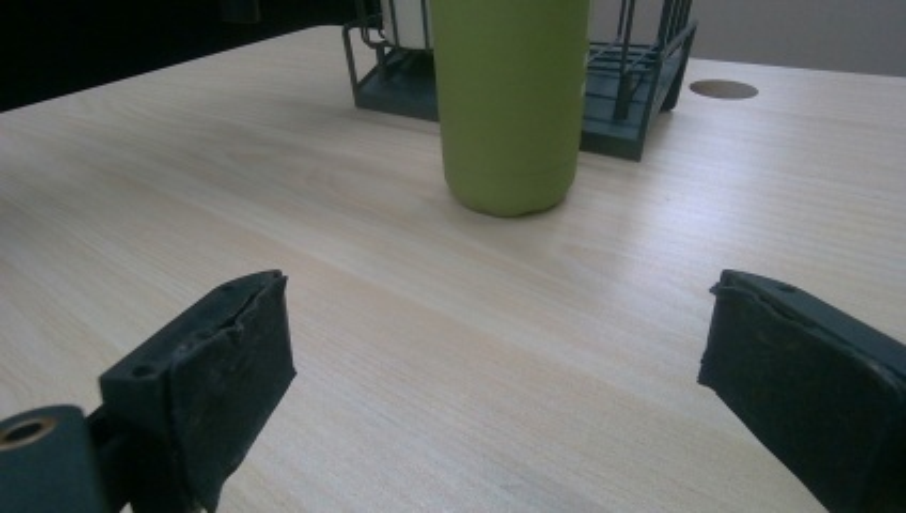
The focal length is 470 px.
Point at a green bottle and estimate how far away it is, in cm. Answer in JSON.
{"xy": [511, 43], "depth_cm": 19.1}
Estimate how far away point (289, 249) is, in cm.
22.5
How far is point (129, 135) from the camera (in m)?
0.355
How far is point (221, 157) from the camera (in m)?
0.316
